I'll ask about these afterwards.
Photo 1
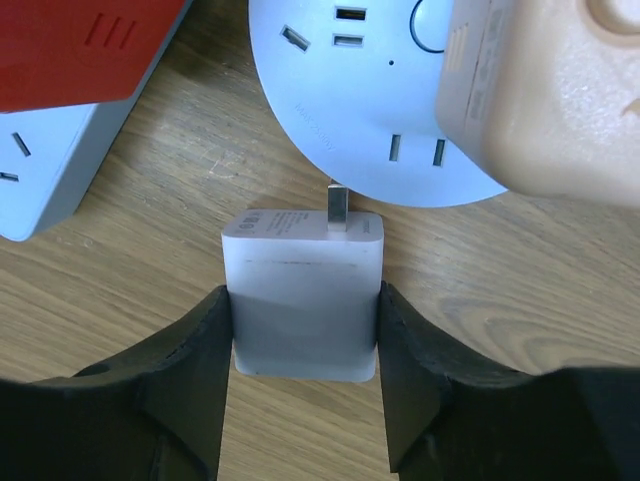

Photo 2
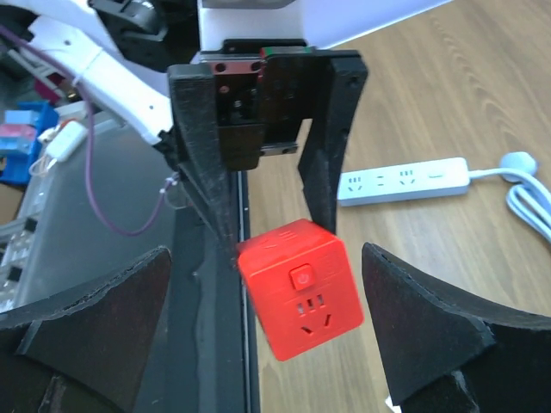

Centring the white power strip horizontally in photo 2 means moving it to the left.
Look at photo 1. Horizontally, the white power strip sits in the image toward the left.
